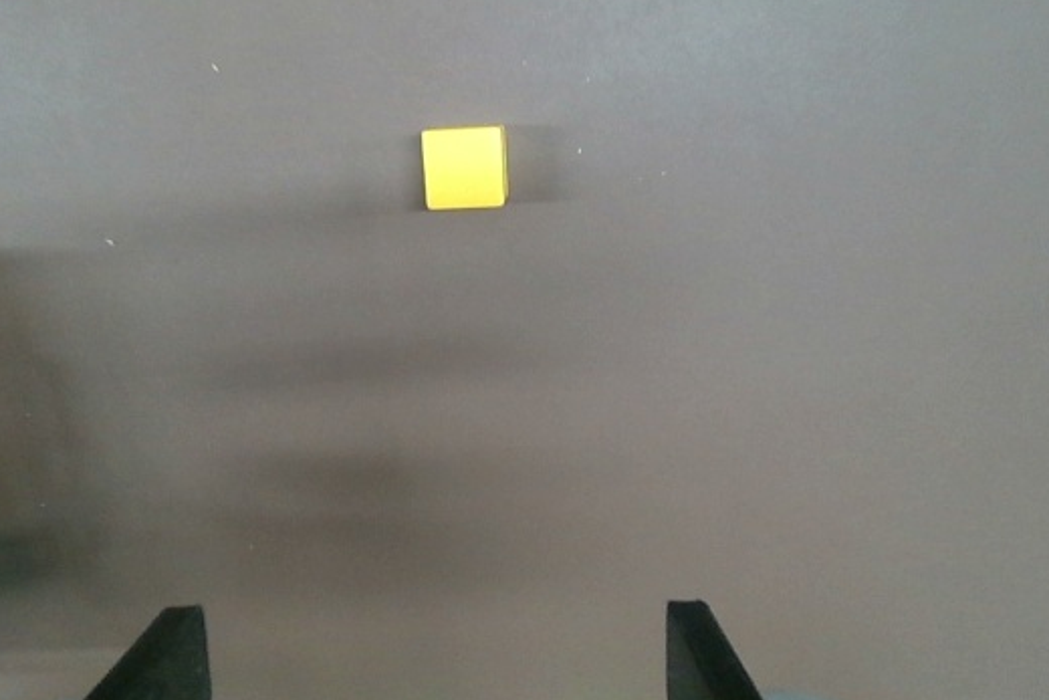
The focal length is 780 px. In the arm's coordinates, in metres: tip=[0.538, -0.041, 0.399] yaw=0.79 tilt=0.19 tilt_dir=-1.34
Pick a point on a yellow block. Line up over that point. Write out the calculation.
Yellow block: pixel (464, 158)
Going straight down, the gripper lands at: (528, 257)
Gap right in the picture ≈ -0.039 m
Gap up in the picture ≈ 0.071 m
Picture right, in the arm's axes = (cos(yaw), sin(yaw)) = (cos(0.79), sin(0.79)) = (0.704, 0.710)
Picture up, in the arm's axes = (-sin(yaw), cos(yaw)) = (-0.710, 0.704)
Move = gap right · picture right + gap up · picture up = -0.039 · (0.704, 0.710) + 0.071 · (-0.710, 0.704) = (-0.078, 0.022) m
Target = tip + move = (0.538, -0.041) + (-0.078, 0.022) = (0.460, -0.019) m
Length of the move = √((-0.078)² + 0.022²) = 0.081 m
Already lined up (within 0.02 m)? 0.081 ≥ 0.02, so no
